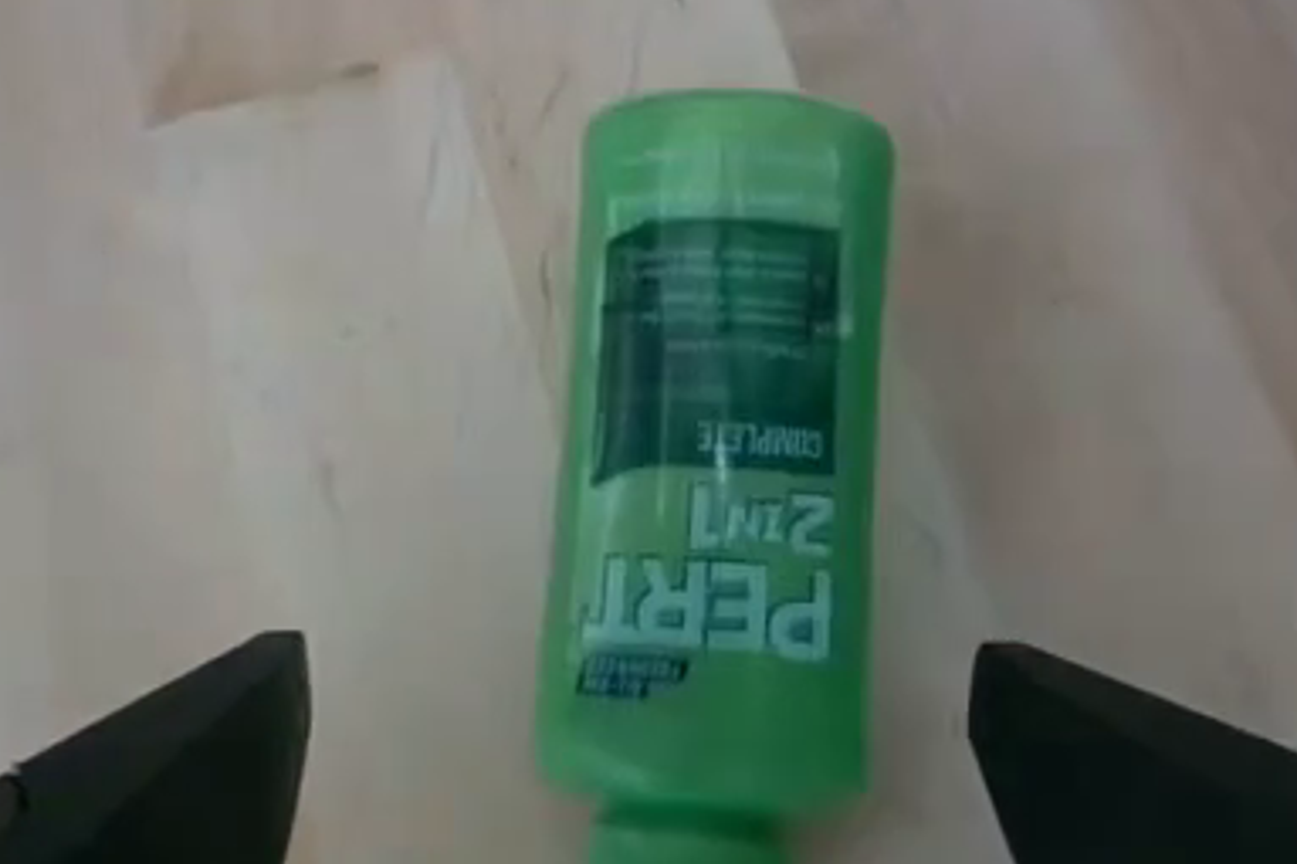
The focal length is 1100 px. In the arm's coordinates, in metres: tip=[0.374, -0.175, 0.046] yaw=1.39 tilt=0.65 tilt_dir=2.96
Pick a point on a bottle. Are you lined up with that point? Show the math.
Bottle: pixel (712, 564)
Going straight down, the gripper lands at: (645, 684)
Error right in the image ~ 0.007 m
Error up in the image ~ 0.012 m
Image right, in the arm's axes = (cos(yaw), sin(yaw)) = (cos(1.39), sin(1.39)) = (0.180, 0.984)
Image up, in the arm's axes = (-sin(yaw), cos(yaw)) = (-0.984, 0.180)
Move = error right * image right + error up * image up = 0.007 * (0.180, 0.984) + 0.012 * (-0.984, 0.180) = (-0.011, 0.009) m
Goal = tip + move = (0.374, -0.175) + (-0.011, 0.009) = (0.363, -0.166) m
Distance to move = sqrt((-0.011)**2 + 0.009**2) = 0.014 m
Lined up (within 0.02 m)? 0.014 < 0.02, so yes
